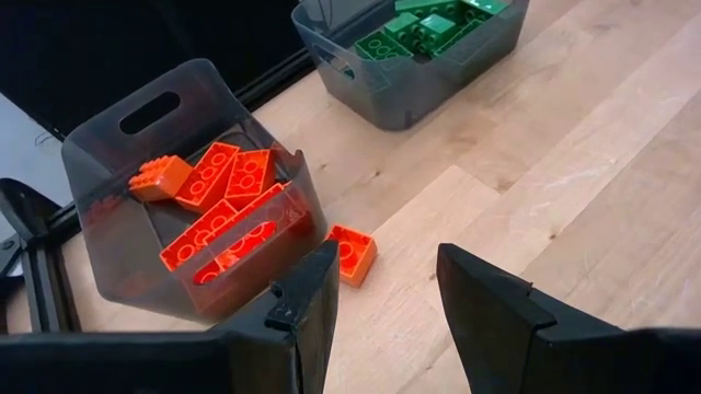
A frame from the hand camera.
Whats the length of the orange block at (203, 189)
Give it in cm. 6.5
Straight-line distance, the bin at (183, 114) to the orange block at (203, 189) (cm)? 8.8
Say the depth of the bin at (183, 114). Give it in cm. 33.1
